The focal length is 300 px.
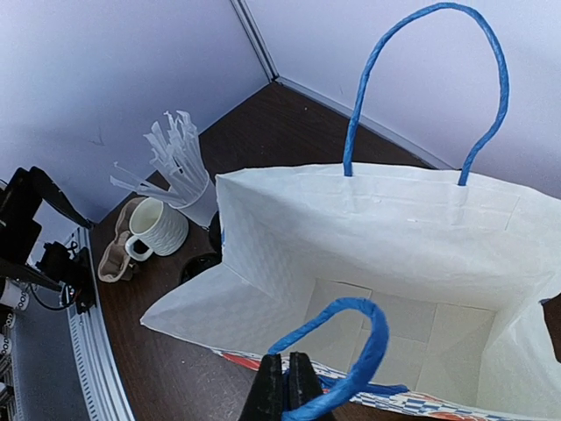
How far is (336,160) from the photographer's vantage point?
1.858 ft

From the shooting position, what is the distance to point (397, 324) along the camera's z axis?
354 mm

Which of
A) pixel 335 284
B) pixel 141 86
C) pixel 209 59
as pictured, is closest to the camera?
pixel 335 284

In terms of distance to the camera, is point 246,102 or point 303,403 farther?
point 246,102

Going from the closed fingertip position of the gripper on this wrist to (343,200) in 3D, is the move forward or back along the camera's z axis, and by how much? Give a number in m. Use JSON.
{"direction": "forward", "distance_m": 0.121}

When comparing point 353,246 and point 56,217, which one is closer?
point 353,246

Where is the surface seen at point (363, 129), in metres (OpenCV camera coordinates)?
(0.163, -0.164, 0.591)

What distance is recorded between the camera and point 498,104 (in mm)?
311

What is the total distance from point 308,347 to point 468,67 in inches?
17.08

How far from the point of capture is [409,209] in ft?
0.651

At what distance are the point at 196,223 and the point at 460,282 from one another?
1.478 feet

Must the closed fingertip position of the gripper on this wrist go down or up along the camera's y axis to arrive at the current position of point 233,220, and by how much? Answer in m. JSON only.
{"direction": "up", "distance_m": 0.044}

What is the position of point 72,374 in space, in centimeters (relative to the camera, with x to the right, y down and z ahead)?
(-48.4, 37.7, 48.3)

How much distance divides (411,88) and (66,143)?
0.809 metres

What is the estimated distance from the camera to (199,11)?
0.635m

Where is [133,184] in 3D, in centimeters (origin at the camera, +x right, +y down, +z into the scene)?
(-25.2, -3.9, 45.2)

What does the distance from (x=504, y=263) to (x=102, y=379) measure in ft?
2.242

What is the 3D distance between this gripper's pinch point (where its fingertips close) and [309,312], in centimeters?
30.2

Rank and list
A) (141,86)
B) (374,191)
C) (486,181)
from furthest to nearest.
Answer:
(141,86), (374,191), (486,181)

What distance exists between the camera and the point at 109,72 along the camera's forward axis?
598 mm

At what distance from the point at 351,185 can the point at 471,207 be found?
0.286ft

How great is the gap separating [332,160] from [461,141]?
0.247 metres

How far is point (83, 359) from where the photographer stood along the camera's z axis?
0.497 meters

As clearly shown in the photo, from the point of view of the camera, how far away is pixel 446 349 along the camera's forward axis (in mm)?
312

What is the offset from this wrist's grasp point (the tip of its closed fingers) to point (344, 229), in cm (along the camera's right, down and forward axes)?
(4.8, -3.7, 15.2)

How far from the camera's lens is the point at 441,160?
1.631 feet

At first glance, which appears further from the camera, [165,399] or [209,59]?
[209,59]
